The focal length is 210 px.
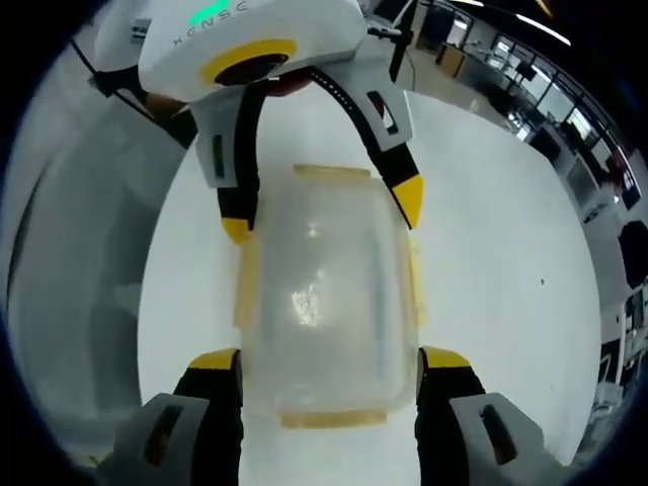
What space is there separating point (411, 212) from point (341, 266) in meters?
0.079

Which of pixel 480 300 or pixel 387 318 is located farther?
pixel 480 300

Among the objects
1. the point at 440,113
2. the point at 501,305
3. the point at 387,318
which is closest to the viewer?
the point at 387,318

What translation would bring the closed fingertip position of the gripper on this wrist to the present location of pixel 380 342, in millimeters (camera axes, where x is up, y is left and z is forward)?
(-23, -33, 38)

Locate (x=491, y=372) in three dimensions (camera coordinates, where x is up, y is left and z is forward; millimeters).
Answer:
(-151, -202, 173)

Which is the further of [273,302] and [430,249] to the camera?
[430,249]

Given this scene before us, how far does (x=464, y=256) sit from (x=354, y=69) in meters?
0.240

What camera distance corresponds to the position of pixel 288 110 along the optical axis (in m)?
0.309

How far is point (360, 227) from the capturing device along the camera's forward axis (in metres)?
0.200

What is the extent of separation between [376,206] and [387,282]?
77 millimetres

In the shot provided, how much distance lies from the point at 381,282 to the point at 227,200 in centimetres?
14.1

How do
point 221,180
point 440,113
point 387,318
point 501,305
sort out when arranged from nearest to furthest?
point 221,180, point 387,318, point 501,305, point 440,113

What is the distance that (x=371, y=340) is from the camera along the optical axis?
0.165m

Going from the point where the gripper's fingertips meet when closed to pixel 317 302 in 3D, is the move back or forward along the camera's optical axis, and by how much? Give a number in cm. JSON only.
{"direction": "forward", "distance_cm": 4.6}

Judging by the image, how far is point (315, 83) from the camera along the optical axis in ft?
1.203

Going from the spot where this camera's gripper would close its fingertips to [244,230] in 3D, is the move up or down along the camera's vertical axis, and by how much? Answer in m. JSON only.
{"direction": "up", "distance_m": 0.069}

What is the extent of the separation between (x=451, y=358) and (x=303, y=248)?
0.144 meters

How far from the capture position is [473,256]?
230 mm

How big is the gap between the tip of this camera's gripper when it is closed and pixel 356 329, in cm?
4.3

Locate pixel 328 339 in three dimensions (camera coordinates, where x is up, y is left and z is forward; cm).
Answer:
(-7.3, -0.1, 16.3)

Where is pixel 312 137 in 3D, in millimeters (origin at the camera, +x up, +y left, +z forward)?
(164, 22, 281)

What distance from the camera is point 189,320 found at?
17.1 centimetres

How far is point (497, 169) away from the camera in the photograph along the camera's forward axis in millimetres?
326

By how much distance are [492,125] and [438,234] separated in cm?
57.6

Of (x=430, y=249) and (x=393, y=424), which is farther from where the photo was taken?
(x=430, y=249)

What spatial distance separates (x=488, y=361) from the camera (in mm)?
178

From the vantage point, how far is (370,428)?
14.6 cm
